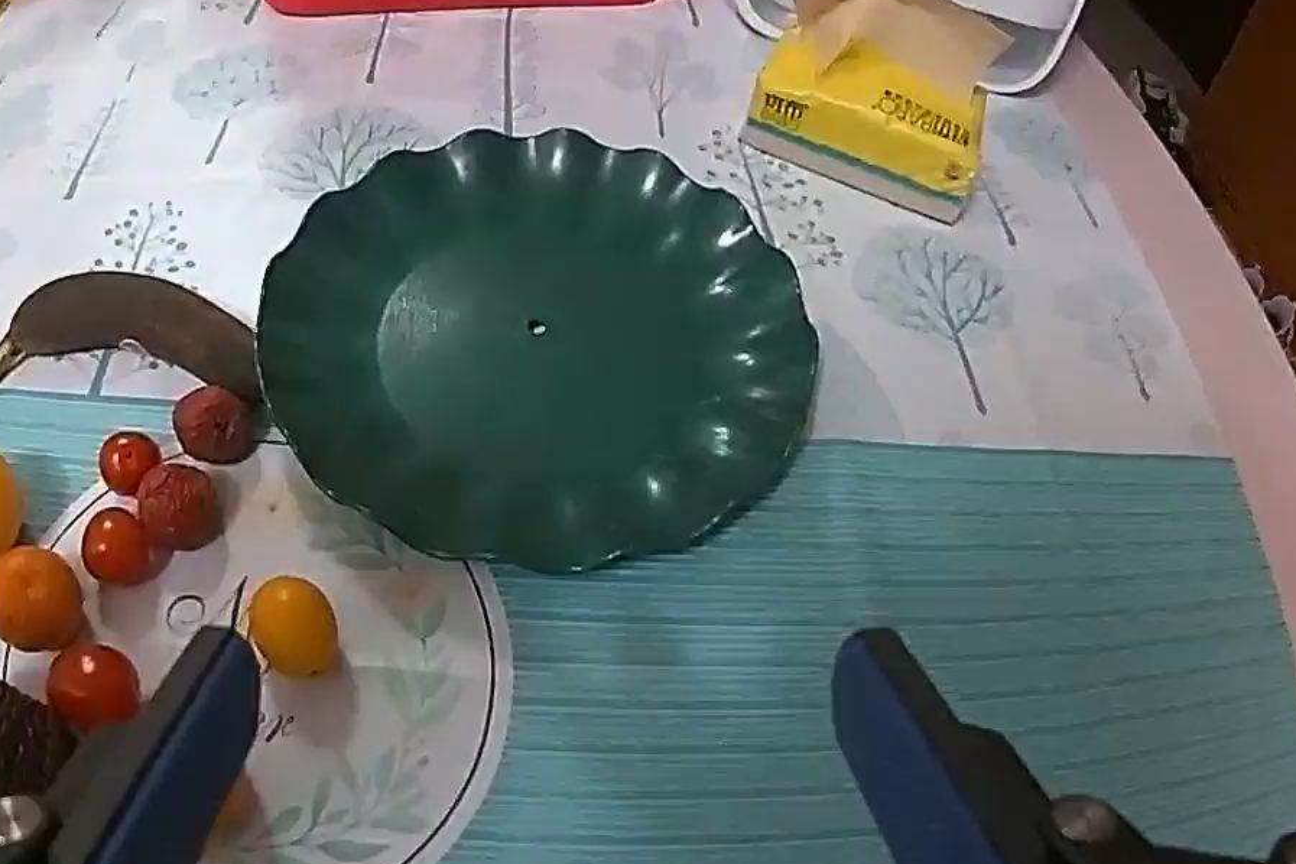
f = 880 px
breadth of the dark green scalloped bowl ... 24 cm
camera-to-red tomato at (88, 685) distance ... 27 cm
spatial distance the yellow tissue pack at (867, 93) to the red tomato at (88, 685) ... 47 cm
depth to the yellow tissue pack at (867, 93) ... 45 cm
